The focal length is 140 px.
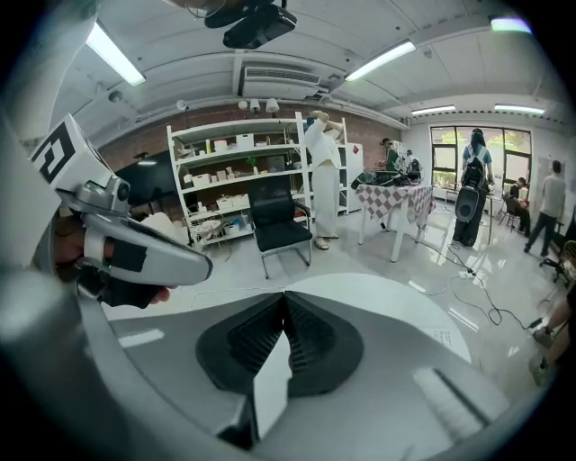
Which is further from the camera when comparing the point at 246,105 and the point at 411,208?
the point at 246,105

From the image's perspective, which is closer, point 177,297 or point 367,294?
point 367,294

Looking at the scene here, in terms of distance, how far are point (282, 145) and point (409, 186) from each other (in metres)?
1.761

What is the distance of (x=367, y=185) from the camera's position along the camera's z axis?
4.427ft

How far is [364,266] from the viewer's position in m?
1.281

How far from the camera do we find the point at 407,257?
1219 mm

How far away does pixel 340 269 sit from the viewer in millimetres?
1299

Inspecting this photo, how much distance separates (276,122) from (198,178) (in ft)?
4.720

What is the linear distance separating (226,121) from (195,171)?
3.569 feet

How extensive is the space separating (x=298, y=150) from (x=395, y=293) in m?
2.470

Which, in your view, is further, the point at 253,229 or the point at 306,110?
the point at 306,110

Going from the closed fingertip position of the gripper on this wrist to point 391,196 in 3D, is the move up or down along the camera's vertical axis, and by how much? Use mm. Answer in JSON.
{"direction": "up", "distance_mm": 340}

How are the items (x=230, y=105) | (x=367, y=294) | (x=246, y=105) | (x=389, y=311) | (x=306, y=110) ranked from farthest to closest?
(x=306, y=110), (x=230, y=105), (x=246, y=105), (x=367, y=294), (x=389, y=311)

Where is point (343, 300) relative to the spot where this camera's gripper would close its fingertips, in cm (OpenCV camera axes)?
(15.0, 13.4, 20.2)

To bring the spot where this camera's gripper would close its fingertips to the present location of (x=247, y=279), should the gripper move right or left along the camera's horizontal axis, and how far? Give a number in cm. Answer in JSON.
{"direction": "left", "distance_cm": 41.1}

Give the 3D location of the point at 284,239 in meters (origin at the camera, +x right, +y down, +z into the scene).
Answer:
(-0.019, 0.113, 1.161)

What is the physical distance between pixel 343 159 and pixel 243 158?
1.910 metres

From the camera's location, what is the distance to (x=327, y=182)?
1.445 m

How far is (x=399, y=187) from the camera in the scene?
1.052 meters

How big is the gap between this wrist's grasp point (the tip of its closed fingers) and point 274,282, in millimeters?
1272

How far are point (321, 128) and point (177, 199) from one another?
2447mm

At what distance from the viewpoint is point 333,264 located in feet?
4.592

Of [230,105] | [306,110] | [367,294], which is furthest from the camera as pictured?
[306,110]

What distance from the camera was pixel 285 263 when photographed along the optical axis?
1537mm

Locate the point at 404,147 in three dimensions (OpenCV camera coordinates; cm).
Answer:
(380.7, -257.8, 324.1)

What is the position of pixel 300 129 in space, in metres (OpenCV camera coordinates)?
(0.209, -1.557, 1.911)

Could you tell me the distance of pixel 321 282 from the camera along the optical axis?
380 millimetres
